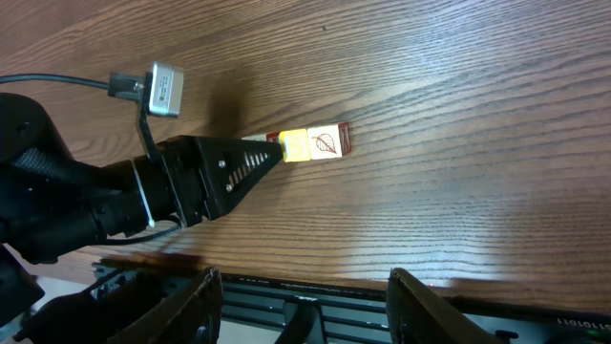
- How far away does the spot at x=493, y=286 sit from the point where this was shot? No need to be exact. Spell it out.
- Twenty-eight centimetres.
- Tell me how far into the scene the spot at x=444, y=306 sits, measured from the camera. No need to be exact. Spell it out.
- Seven centimetres.
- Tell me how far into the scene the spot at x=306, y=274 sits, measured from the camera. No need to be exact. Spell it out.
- Thirty-six centimetres.
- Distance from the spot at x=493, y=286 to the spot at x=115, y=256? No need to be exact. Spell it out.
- Fifty-five centimetres.
